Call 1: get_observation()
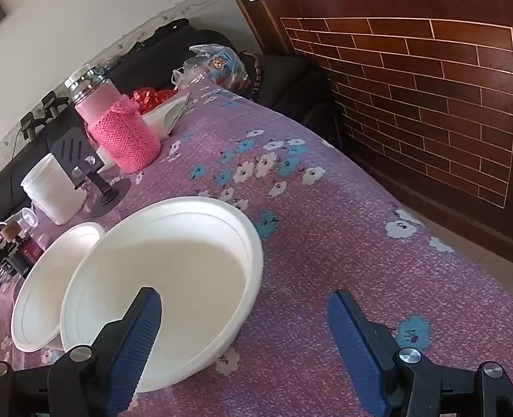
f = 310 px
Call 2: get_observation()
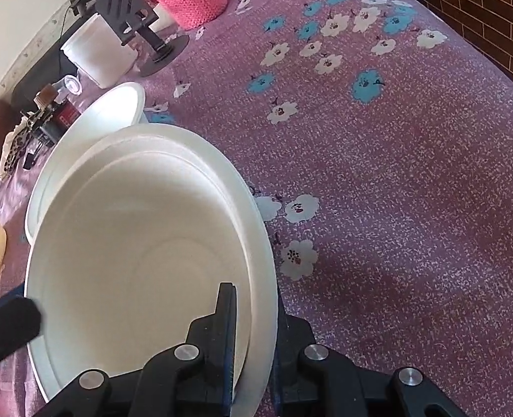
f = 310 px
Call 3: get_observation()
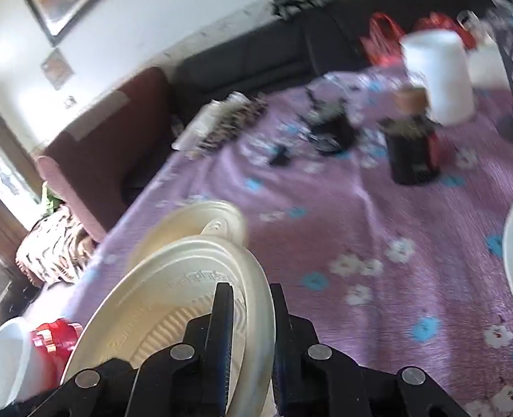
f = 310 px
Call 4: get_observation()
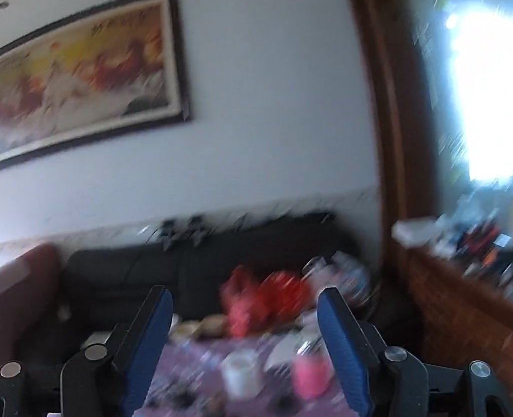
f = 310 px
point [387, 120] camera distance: 1663mm
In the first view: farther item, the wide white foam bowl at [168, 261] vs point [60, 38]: point [60, 38]
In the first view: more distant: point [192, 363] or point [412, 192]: point [412, 192]
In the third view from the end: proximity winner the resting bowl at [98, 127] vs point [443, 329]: point [443, 329]
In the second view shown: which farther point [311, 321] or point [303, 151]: point [303, 151]
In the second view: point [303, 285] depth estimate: 137mm
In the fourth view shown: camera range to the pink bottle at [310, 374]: 643mm
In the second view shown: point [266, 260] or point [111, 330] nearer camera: point [266, 260]
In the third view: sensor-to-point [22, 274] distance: 2411mm
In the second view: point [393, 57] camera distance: 164mm
